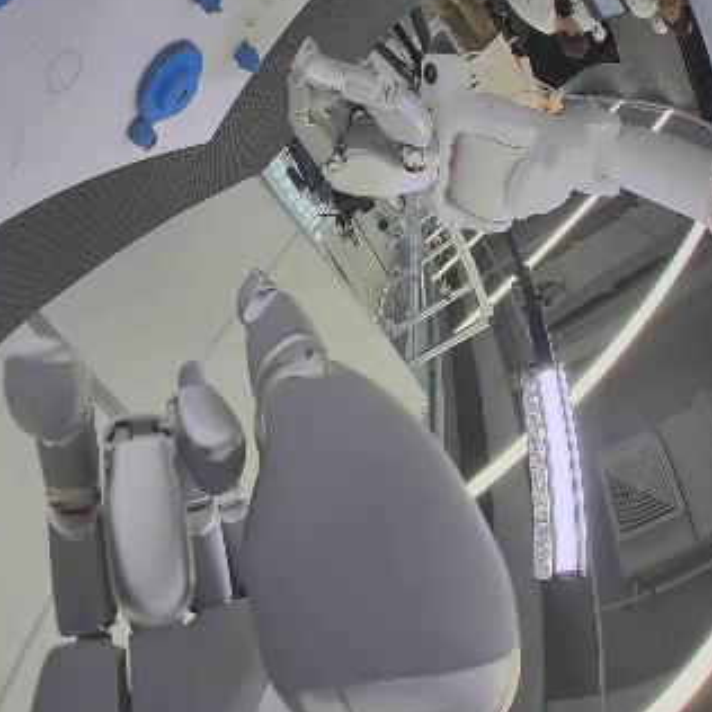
<question>How far away from the viewer does pixel (46,149) sit, in centimeters? Answer in JSON.</question>
<answer>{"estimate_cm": 11.4}</answer>
<question>Tell me which of pixel (113,242) and pixel (179,354) sits nearer to the lens. Answer in JSON.</question>
<answer>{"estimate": "pixel (113,242)"}</answer>
<question>How much distance separates the camera from pixel (510,494), in centimeters? Answer in JSON.</question>
<answer>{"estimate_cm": 231.7}</answer>
<question>What's the camera depth reading for pixel (546,478), in centimeters? Answer in JSON.</question>
<answer>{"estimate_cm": 58.6}</answer>
